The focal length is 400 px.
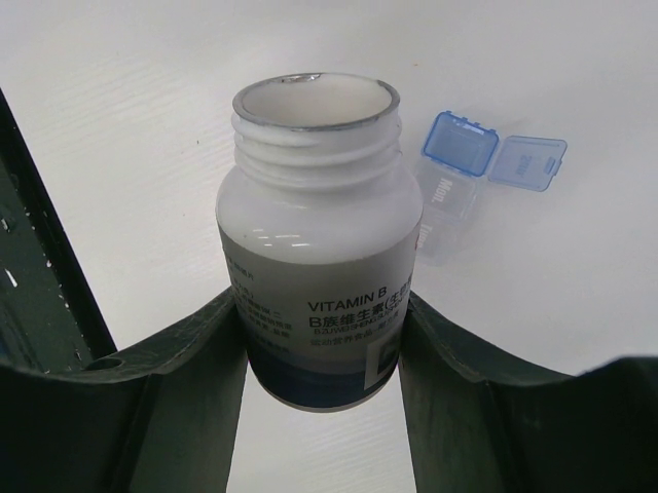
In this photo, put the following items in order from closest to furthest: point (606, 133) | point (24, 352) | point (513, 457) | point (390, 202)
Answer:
point (513, 457)
point (390, 202)
point (606, 133)
point (24, 352)

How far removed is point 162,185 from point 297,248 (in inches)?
8.54

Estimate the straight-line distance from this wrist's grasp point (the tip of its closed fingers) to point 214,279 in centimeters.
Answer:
14.3

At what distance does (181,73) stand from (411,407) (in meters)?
0.24

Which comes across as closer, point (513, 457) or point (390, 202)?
point (513, 457)

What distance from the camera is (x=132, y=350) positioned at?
0.09 m

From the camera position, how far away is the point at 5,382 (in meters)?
0.04

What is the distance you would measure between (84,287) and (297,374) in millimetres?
237

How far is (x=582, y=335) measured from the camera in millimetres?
261

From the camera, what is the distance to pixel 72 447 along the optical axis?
0.177 ft

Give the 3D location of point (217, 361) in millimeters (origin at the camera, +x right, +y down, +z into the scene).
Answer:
(-29, 30, 104)

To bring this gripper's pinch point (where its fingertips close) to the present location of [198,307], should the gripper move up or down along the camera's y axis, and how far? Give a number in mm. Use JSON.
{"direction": "down", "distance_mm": 24}

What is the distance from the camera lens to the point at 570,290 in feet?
0.85

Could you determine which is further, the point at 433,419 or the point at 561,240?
the point at 561,240

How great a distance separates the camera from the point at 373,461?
0.919 ft

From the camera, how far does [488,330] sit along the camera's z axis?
264 mm

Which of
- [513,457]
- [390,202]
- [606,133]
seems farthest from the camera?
[606,133]

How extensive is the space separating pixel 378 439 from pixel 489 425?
0.25 meters

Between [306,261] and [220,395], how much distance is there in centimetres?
5.3

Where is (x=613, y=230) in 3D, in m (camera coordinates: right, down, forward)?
(0.179, -0.010, 0.252)

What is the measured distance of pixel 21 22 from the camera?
0.26 metres

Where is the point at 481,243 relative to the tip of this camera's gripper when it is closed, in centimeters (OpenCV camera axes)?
(10.0, -1.9, 10.8)

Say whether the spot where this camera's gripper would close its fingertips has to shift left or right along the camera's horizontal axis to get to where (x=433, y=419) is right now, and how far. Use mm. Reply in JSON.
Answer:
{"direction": "right", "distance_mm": 25}

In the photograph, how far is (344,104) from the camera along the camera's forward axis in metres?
0.09

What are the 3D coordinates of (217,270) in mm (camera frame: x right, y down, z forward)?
(-76, 16, 270)

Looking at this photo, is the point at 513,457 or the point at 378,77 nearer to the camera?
the point at 513,457

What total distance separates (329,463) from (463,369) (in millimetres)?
248
